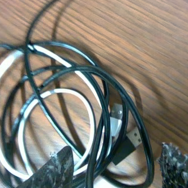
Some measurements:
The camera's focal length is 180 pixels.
the dark plug seen at [130, 142] side relative to gripper (left/right) ... right
measured fingertip distance to the white plug seen at [115, 119] (cm) ... 6
measured depth of the dark plug seen at [130, 142] (cm) ... 15
